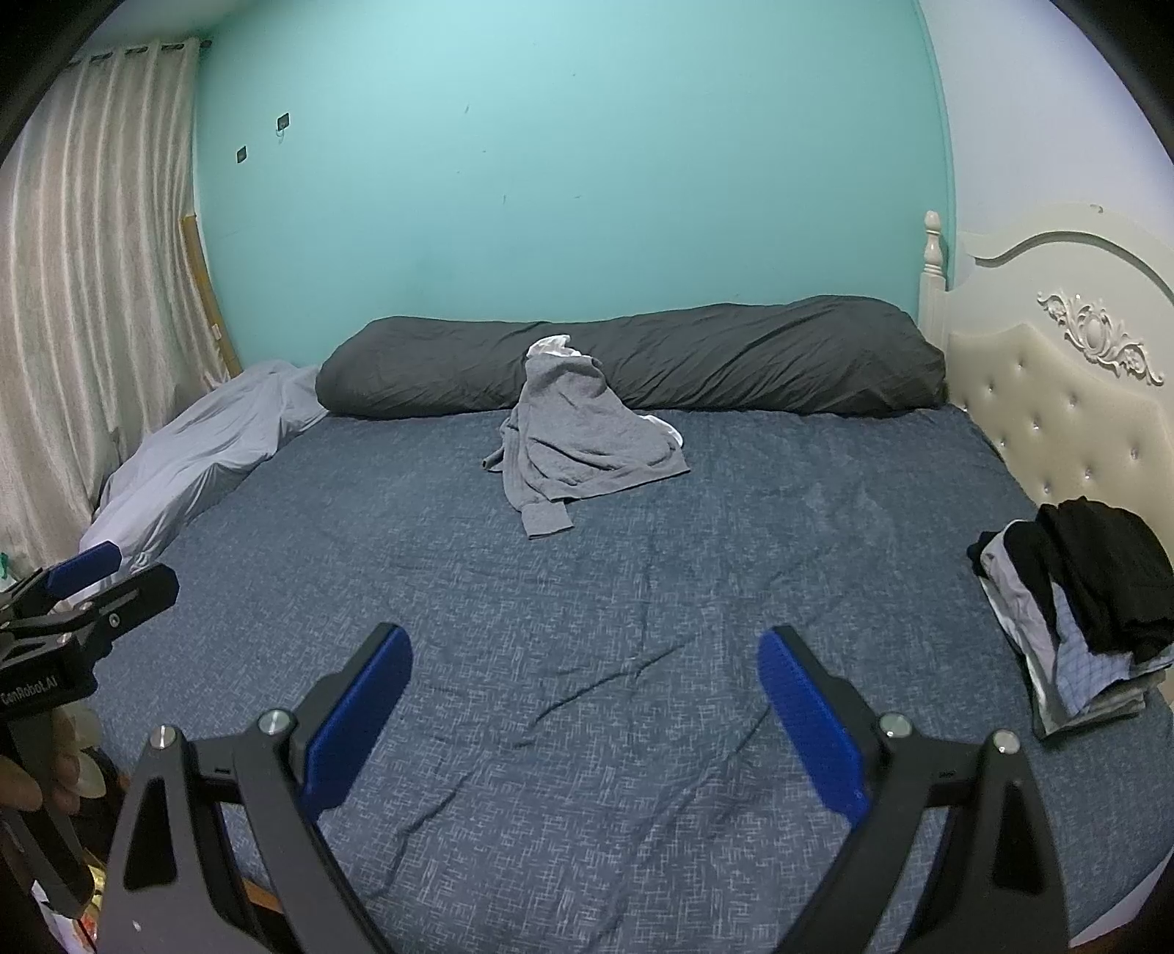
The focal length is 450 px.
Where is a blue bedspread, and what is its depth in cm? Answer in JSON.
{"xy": [580, 773], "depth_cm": 41.0}
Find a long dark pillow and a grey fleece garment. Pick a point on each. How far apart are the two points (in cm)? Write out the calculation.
Long dark pillow: pixel (829, 352), depth ≈ 95.2 cm
Grey fleece garment: pixel (572, 442), depth ≈ 91.2 cm
Difference across the image ≈ 67.5 cm
Depth difference = 95.2 - 91.2 = 4.0 cm
Straight-line distance = √(difference across the image² + depth difference²) = √(67.5² + 4.0²) = 67.6 cm
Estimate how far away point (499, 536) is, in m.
0.746
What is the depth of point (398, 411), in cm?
116.6
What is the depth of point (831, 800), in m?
0.067
